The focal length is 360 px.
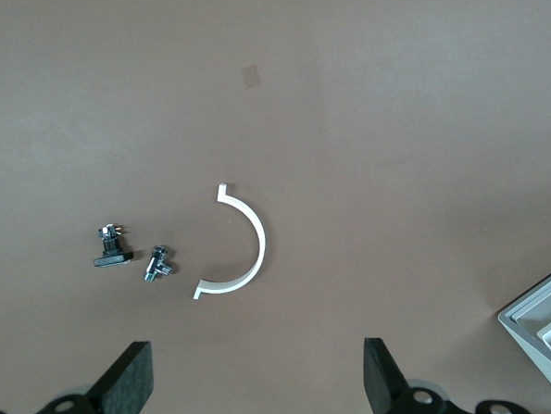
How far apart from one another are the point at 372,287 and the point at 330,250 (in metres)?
0.096

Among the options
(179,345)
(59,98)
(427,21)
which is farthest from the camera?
(179,345)

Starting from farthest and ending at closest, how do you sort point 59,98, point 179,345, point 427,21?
point 179,345 → point 59,98 → point 427,21

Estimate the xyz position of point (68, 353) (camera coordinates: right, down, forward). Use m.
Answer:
(-0.359, 0.254, 0.620)

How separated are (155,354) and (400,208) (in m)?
0.480

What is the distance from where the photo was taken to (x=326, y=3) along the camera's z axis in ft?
1.662

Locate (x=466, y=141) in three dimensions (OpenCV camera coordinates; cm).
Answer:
(29.0, -10.0, 53.8)

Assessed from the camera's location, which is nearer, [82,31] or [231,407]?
[82,31]

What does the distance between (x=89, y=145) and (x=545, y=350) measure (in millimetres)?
728

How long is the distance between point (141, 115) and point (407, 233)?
451 mm

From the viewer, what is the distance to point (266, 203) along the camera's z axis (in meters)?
0.563

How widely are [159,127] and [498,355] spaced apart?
2.220 feet

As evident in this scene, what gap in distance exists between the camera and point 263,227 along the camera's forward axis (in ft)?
1.873

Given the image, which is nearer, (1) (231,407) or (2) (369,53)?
(2) (369,53)

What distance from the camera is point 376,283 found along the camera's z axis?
0.584 meters

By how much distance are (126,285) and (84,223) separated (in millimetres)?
120

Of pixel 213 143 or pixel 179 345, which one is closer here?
pixel 213 143

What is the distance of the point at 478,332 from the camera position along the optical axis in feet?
1.956

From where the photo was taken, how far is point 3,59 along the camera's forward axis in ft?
1.745

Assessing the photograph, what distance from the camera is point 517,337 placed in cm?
54.8

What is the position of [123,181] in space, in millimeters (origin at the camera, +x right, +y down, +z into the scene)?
(-236, -40, 561)

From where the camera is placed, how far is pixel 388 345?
60.4cm

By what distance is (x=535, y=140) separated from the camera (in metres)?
0.535
